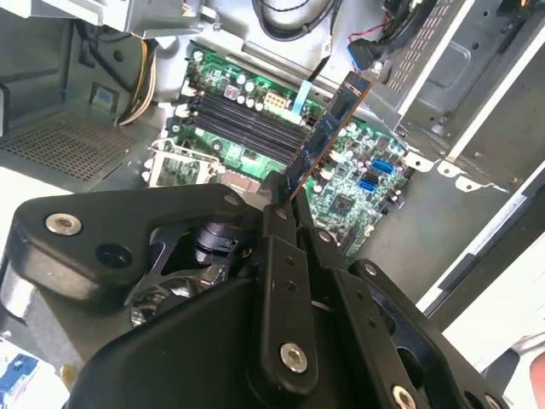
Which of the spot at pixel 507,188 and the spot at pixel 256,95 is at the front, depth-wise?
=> spot at pixel 507,188
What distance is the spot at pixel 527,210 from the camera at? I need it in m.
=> 0.195
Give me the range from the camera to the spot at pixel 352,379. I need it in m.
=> 0.070
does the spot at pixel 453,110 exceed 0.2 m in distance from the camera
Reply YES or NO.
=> YES
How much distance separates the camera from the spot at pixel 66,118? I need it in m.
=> 0.293
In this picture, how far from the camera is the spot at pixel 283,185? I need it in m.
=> 0.149
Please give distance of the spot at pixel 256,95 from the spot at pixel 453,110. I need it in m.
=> 0.193
